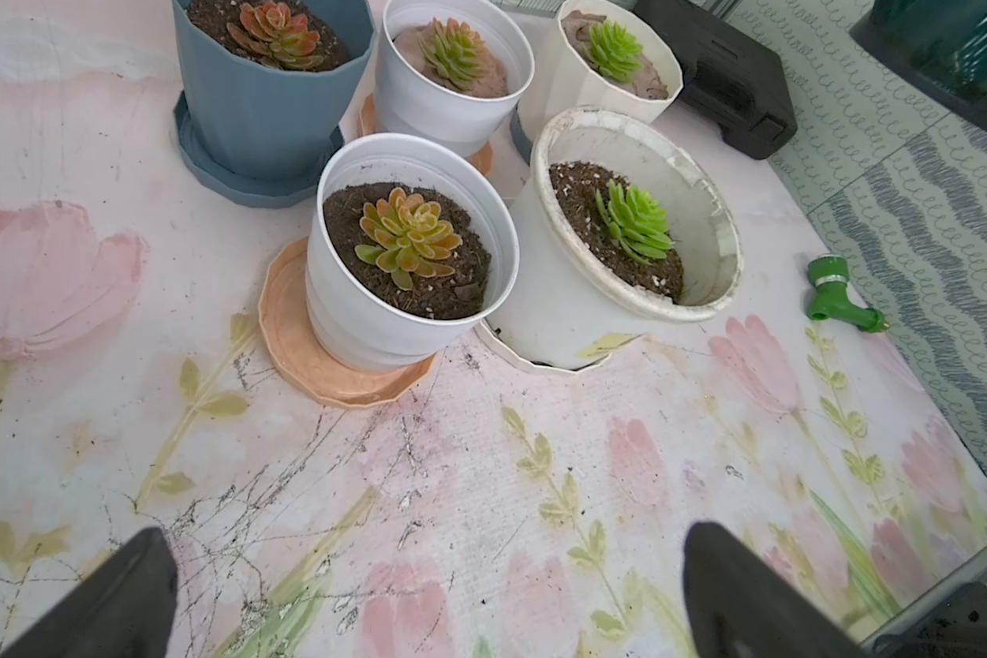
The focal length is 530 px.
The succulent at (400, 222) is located 23 centimetres from the end effector's fingertips.
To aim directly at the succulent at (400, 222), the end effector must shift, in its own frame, down.
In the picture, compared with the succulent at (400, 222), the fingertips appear lower.
